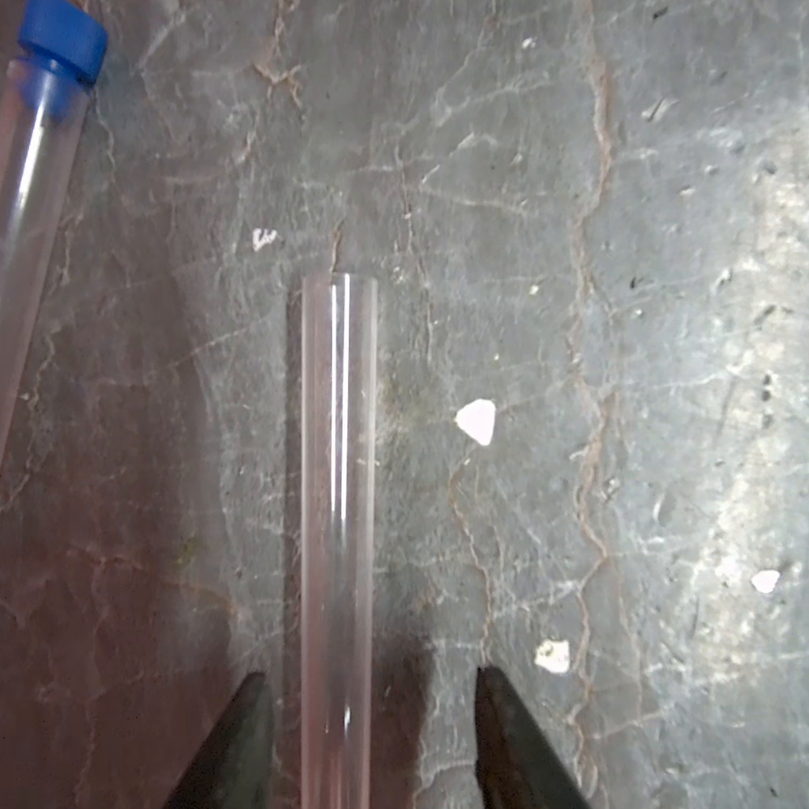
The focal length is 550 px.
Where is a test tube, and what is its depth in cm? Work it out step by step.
Pixel: (339, 296)
Endpoints: (301, 575), (372, 576)
Apparent span = √((372 − 301)² + (576 − 575)²) = 71 px
Physical span ≈ 1.6 cm
Distance = focal length × physical span ÷ apparent span = 550 × 1.6 ÷ 71 = 12.4 cm
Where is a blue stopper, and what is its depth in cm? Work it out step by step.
Pixel: (63, 36)
Endpoints: (49, 60), (78, 8)
Apparent span = √((78 − 49)² + (60 − 8)²) = 60 px
Physical span ≈ 1.2 cm
Distance = focal length × physical span ÷ apparent span = 550 × 1.2 ÷ 60 = 11.0 cm
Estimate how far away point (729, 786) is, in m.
0.111
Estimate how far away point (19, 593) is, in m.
0.132
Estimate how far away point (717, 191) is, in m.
0.109
